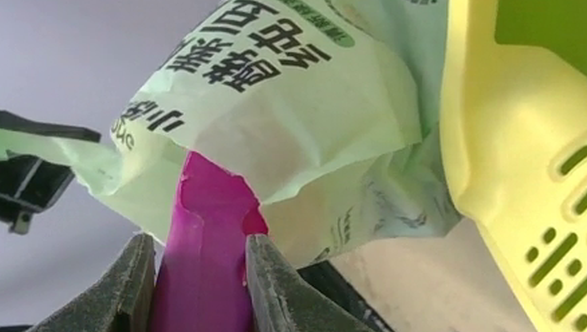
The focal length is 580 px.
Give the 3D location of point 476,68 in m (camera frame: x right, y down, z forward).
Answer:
(0.060, -0.032, 0.206)

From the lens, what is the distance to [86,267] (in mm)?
899

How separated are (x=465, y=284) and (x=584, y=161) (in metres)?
0.24

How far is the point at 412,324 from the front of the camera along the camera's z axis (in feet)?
1.59

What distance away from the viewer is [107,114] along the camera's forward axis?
2.779 feet

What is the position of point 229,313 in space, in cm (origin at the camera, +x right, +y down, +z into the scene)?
(-1.3, 3.0, 11.5)

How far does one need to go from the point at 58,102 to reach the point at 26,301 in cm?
33.0

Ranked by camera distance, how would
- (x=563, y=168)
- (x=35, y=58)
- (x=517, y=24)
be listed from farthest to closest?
(x=35, y=58), (x=517, y=24), (x=563, y=168)

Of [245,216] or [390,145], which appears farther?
[390,145]

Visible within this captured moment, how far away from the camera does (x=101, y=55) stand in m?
0.82

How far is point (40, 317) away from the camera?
895 mm

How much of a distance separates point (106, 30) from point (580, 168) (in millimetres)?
748

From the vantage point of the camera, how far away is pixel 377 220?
11.24 inches

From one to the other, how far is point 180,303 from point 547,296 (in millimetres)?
130

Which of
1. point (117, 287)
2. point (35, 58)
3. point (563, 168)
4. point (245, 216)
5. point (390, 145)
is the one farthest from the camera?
point (35, 58)

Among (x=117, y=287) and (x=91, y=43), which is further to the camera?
(x=91, y=43)

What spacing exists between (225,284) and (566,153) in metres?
0.12

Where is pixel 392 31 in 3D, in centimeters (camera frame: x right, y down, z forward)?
(4.4, -6.2, 28.0)

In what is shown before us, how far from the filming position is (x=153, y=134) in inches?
8.31

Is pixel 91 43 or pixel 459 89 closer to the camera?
pixel 459 89

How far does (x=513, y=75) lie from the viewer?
0.21 m

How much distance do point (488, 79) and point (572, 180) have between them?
0.04 m

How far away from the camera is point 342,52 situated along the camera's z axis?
9.90 inches
